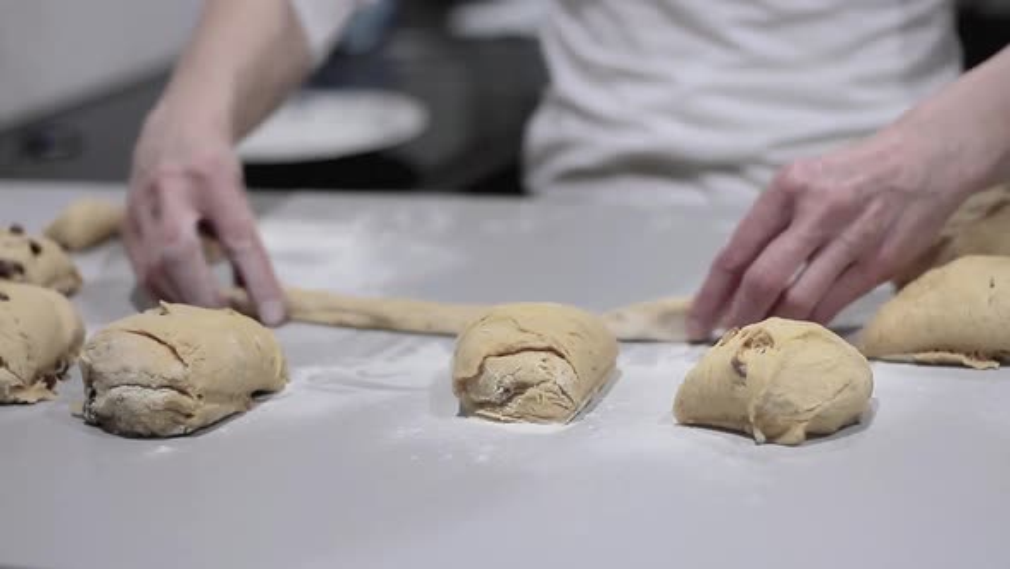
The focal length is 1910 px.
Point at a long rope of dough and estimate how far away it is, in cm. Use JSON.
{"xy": [368, 312], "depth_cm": 111.1}
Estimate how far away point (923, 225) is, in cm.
102.9
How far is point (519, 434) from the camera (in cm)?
96.4
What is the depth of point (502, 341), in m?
0.985
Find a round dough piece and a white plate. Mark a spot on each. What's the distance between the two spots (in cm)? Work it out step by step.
Round dough piece: pixel (177, 371), depth ≈ 97.3 cm
White plate: pixel (334, 125), depth ≈ 162.6 cm
Offset across the image ≈ 18.1 cm
Depth offset = 162.6 − 97.3 = 65.3 cm
Distance = √(offset across the image² + depth offset²) = √(18.1² + 65.3²) = 67.8 cm
